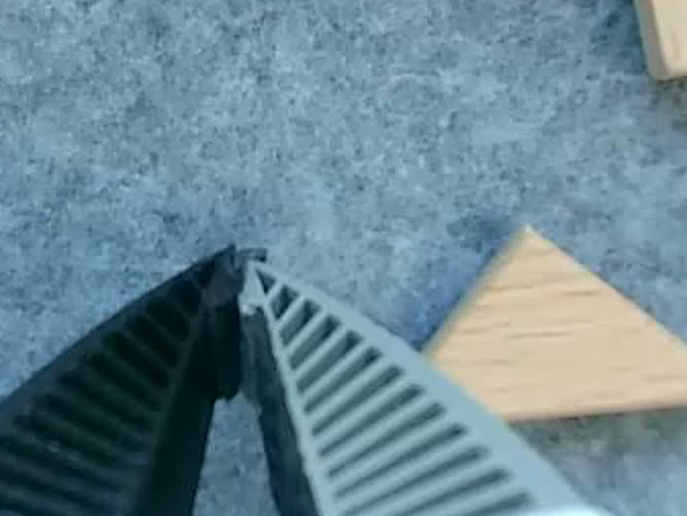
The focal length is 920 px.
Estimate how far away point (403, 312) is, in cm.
12.5
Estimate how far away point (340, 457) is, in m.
0.088
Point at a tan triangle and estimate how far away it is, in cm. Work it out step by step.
Location: (540, 340)
Opposite edges: (553, 416), (637, 305)
Size in pixels = √((637 − 553)² + (416 − 305)²) = 139 px
True size ≈ 1.7 cm
Distance from the camera = focal length × true size ÷ size in pixels = 920 × 1.7 ÷ 139 = 11.3 cm
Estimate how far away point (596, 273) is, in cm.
12.2
